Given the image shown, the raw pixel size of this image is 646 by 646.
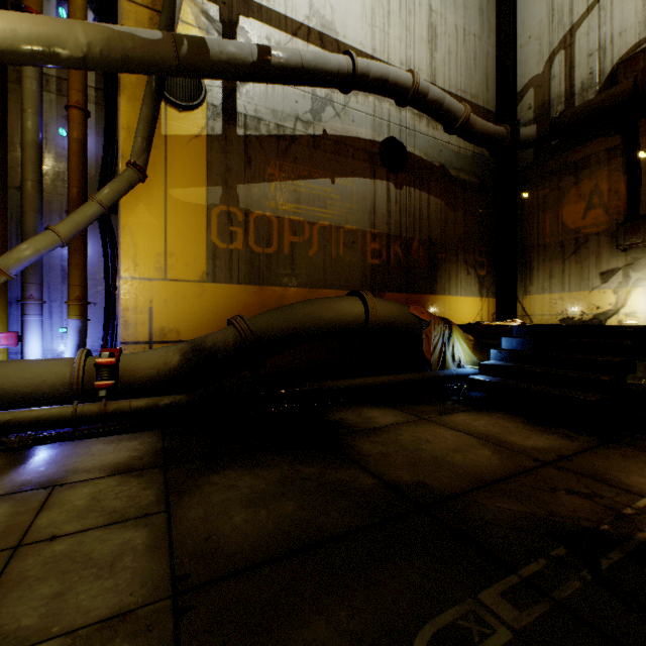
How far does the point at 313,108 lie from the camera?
677cm

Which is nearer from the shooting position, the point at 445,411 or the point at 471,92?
the point at 445,411

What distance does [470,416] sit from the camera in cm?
428

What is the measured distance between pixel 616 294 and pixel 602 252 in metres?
1.00

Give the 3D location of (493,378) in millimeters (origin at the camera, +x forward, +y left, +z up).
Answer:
(5852, -3081, -997)

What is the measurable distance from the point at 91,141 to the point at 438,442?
6.92m

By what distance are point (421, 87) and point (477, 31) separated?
4957mm

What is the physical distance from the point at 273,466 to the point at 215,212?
15.5 feet

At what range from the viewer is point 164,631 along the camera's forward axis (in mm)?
1296

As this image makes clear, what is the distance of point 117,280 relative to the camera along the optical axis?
5.55 meters

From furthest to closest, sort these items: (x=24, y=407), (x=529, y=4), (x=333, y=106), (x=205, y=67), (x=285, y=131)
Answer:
(x=529, y=4) > (x=333, y=106) > (x=285, y=131) > (x=205, y=67) > (x=24, y=407)

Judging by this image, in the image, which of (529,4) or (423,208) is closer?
(423,208)

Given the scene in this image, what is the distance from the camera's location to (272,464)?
2818 mm

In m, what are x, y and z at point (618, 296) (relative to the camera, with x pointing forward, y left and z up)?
(7.14, -6.53, 0.59)

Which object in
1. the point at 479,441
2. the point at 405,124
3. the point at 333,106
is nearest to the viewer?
the point at 479,441

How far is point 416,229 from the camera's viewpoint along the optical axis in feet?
26.5

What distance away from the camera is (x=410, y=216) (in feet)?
26.2

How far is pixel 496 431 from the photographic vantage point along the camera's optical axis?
12.1ft

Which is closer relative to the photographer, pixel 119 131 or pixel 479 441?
pixel 479 441

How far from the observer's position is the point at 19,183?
4969mm

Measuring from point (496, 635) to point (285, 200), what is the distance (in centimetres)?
654

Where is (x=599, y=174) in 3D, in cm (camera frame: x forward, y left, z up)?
(745, -637, 344)

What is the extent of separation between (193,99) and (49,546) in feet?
21.2
